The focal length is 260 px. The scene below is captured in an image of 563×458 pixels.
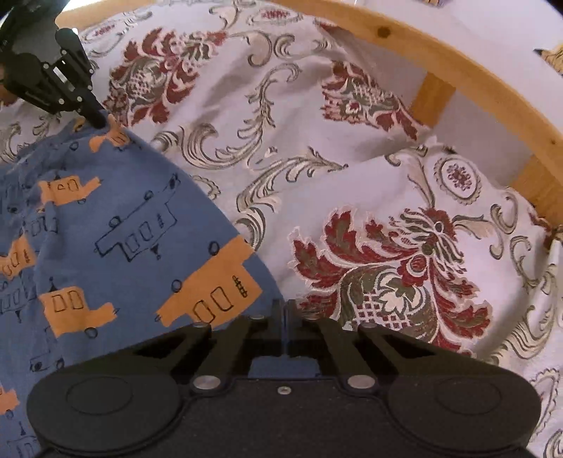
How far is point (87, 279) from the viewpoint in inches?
6.33

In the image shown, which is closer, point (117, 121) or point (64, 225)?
point (64, 225)

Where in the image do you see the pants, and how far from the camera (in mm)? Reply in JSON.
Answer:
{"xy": [115, 239], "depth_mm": 180}

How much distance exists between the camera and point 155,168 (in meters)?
0.204

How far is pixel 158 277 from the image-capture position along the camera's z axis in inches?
6.81

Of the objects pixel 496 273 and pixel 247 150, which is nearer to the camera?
pixel 496 273

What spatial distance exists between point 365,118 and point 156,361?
11.62 inches

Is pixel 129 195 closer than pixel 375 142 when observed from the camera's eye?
Yes

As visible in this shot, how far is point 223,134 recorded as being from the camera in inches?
10.02

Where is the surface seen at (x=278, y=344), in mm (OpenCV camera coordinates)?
(-2, 36, 90)

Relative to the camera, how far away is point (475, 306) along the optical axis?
0.501ft

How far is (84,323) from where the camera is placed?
14.2 centimetres

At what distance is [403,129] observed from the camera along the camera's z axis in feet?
0.872

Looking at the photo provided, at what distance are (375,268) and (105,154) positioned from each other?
268mm

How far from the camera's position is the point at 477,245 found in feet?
0.652

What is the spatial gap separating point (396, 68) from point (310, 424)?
0.406m

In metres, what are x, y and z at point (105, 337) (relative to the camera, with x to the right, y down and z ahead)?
(-0.127, 0.066, 0.145)

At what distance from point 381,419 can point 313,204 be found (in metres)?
0.168
